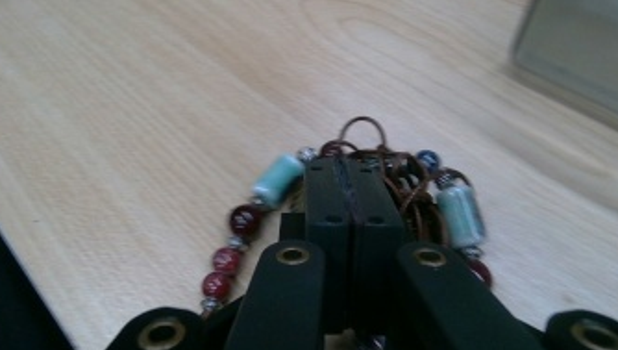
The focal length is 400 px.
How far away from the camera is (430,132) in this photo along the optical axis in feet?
0.418

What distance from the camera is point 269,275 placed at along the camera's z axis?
63mm

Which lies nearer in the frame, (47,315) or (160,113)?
(47,315)

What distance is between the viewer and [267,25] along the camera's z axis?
16.1cm

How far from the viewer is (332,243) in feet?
0.242

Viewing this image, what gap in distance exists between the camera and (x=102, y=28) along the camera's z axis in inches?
6.77

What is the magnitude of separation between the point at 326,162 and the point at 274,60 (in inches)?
2.73

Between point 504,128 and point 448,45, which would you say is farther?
point 448,45

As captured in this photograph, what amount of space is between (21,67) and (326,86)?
0.128m

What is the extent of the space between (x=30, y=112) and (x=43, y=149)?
21 millimetres

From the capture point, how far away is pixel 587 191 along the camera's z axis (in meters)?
0.112

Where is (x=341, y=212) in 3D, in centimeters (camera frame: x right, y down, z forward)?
(0.6, 0.7, 7.7)

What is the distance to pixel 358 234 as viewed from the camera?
2.89 inches

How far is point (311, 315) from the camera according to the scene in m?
0.054

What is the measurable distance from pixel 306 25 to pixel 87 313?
0.408 feet

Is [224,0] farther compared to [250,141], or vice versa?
[224,0]

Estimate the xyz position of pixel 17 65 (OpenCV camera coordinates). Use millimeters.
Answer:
(-121, -45, 165)

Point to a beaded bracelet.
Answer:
(278, 178)
